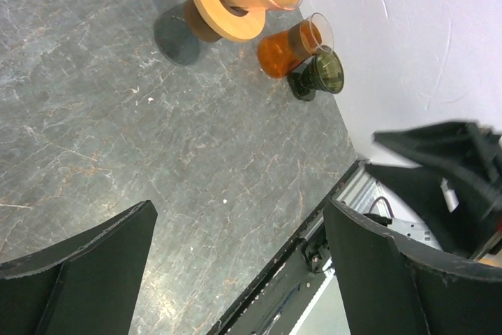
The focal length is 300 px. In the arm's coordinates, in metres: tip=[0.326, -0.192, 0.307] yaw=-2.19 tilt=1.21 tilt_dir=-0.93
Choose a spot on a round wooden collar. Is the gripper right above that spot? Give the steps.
Round wooden collar: at (238, 29)
Where the gripper would land: (88, 222)
Error right in the picture ≈ 0.118 m
Error up in the picture ≈ 0.246 m
Picture right, in the arm's axes = (cos(yaw), sin(yaw)) = (cos(-2.19), sin(-2.19)) = (-0.580, -0.814)
Picture up, in the arm's axes = (-sin(yaw), cos(yaw)) = (0.814, -0.580)
Move = error right * picture right + error up * picture up = 0.118 * (-0.580, -0.814) + 0.246 * (0.814, -0.580) = (0.132, -0.239) m
New position = tip + move = (0.326, -0.192) + (0.132, -0.239) = (0.458, -0.431) m
Distance to move = sqrt(0.132^2 + (-0.239)^2) = 0.273 m
Lined up (within 0.02 m)? 0.273 >= 0.02, so no
